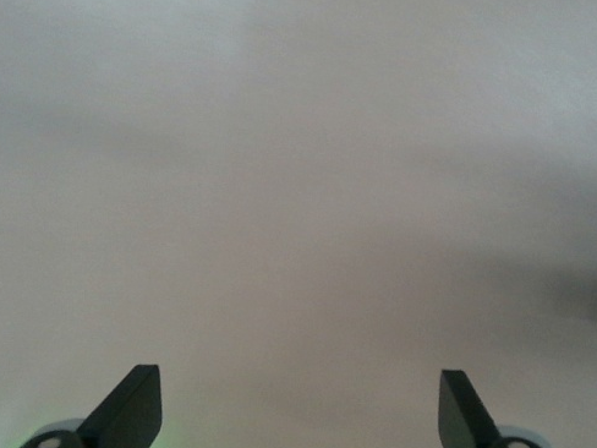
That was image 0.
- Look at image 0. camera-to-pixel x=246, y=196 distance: 55 centimeters
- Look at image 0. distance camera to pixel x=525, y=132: 49 centimeters
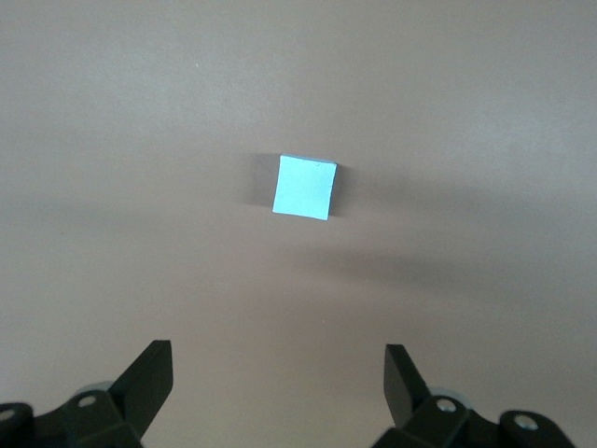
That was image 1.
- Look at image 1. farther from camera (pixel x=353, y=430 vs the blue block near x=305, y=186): pixel x=353, y=430
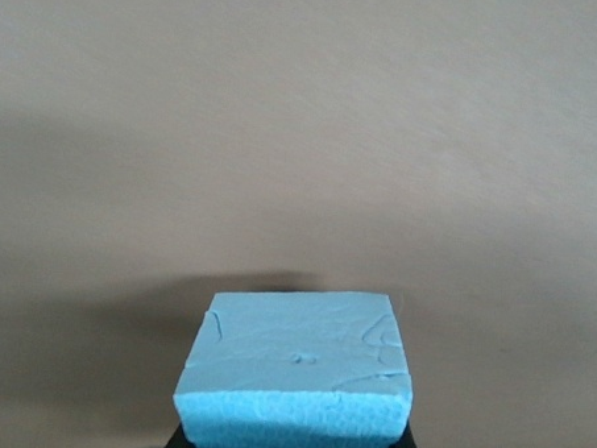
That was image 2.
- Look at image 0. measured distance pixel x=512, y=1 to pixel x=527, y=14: 2 centimeters
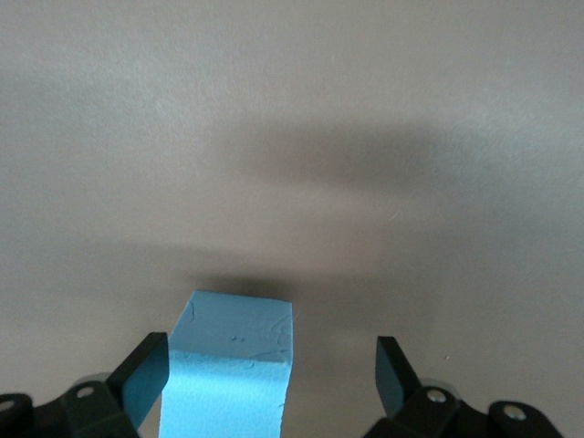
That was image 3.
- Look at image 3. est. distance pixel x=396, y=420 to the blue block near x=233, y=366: 8 centimeters
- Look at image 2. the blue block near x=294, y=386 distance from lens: 12 centimeters
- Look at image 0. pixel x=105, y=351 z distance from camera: 63 centimeters
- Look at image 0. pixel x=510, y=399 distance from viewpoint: 59 centimeters
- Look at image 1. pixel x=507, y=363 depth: 48 centimeters
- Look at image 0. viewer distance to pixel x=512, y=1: 46 centimeters
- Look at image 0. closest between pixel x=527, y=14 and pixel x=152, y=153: pixel x=527, y=14
